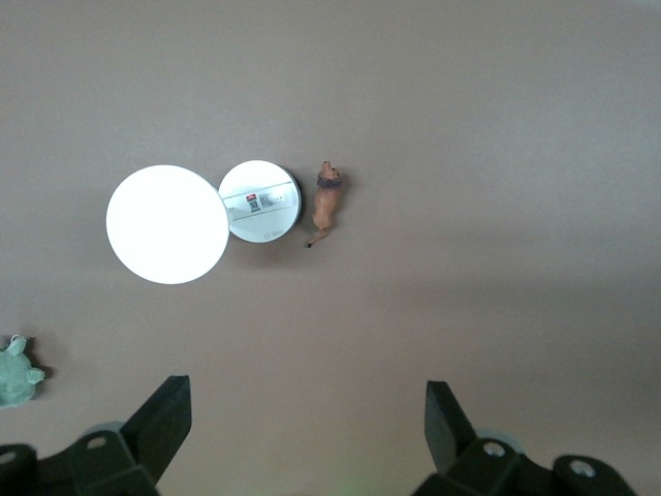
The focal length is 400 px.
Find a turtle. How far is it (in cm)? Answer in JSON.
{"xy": [19, 377], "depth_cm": 62.8}
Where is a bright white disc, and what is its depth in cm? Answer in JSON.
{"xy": [166, 216], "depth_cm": 38.8}
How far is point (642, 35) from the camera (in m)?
0.559
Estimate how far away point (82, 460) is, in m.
0.098
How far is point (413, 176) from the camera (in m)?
0.597
